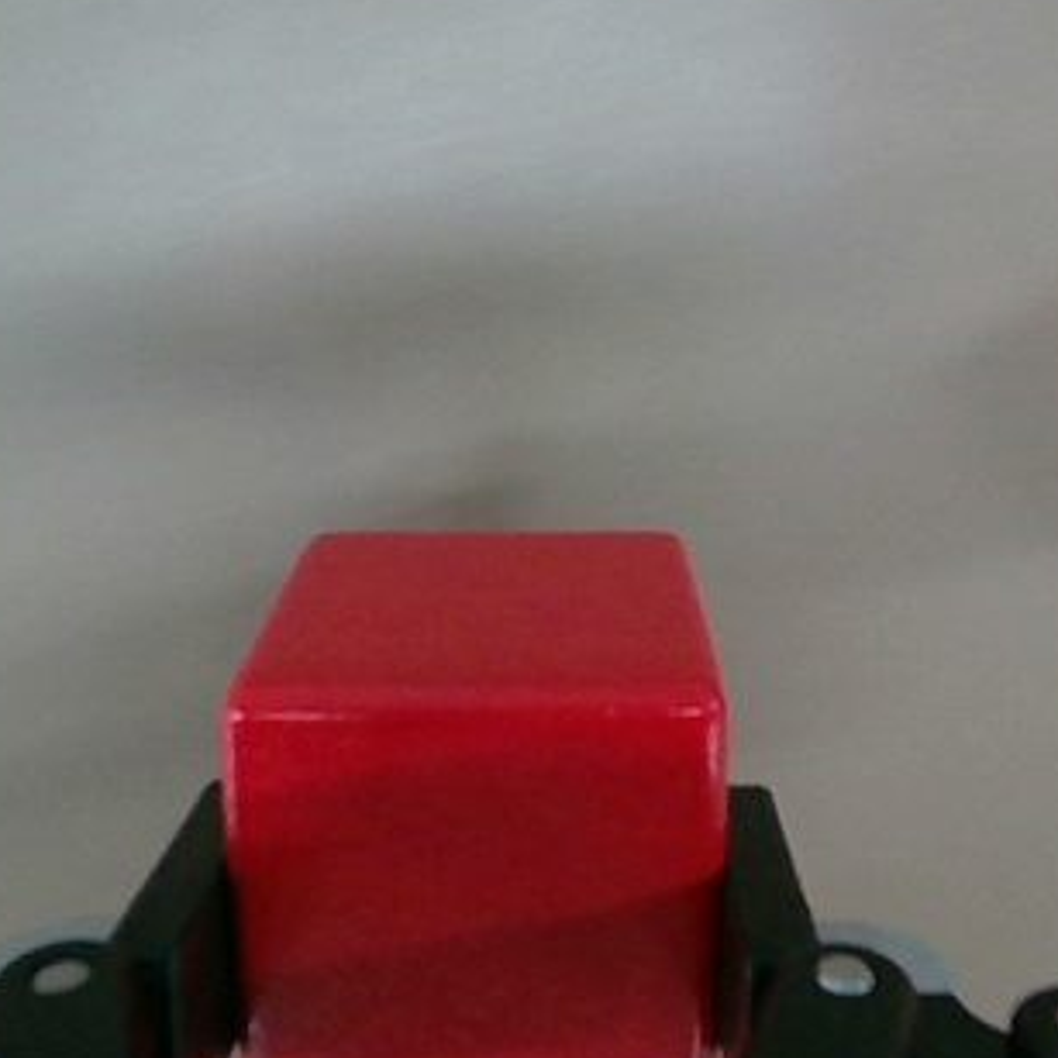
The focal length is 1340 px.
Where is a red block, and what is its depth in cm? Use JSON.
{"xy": [470, 721], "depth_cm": 13.4}
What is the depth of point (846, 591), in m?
0.294
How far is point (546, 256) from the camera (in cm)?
27.8
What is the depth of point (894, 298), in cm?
28.8
